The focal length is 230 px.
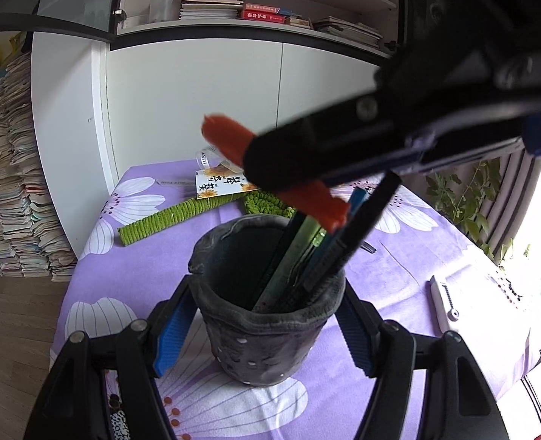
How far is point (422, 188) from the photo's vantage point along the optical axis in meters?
0.81

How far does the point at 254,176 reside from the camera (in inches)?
2.58

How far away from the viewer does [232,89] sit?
0.59 meters

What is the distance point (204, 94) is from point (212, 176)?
1.263 ft

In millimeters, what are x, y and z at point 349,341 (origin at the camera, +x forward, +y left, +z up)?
(87, -35, -53)

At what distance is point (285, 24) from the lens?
56.8cm

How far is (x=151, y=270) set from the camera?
215mm

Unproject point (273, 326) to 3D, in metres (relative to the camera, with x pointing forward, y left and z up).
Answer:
(0.077, -0.001, -0.038)

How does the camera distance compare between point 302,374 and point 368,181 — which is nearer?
point 302,374

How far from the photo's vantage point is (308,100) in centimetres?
68.4

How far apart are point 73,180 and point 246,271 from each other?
0.70 m

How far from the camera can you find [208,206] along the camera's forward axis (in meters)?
0.30

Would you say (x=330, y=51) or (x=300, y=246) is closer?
(x=300, y=246)

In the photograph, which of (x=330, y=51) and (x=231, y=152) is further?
(x=330, y=51)

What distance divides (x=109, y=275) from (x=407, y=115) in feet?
0.88

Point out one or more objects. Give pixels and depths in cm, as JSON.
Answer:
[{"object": "dark pen holder", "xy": [266, 318], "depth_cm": 7.9}, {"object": "purple flowered tablecloth", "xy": [134, 275], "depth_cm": 20.5}, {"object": "pens", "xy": [330, 255], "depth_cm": 8.0}, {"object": "card", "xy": [221, 185], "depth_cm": 31.9}, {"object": "green knitted stem", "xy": [175, 215], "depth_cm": 27.3}]

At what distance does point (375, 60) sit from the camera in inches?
26.53
